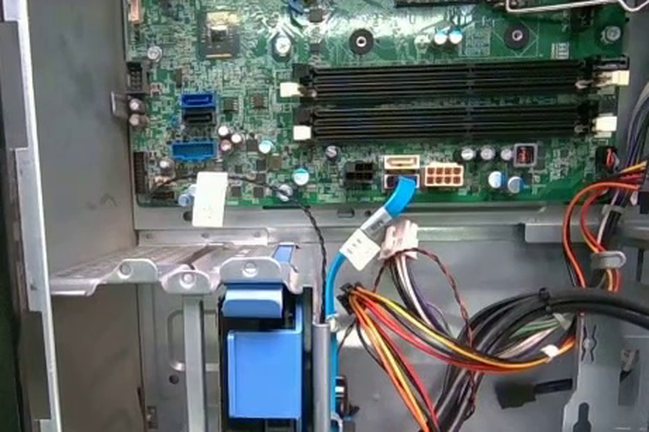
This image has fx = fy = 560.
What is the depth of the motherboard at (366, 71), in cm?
26.5
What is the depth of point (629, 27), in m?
0.273
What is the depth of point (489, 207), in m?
0.292
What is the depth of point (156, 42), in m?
0.284
